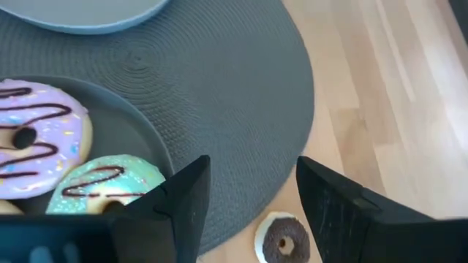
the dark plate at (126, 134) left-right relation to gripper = left
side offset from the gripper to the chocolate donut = 0.03m to the right
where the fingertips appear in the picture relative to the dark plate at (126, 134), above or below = below
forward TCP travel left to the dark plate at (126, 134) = 0.09m
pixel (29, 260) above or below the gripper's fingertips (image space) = below
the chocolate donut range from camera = 0.20m
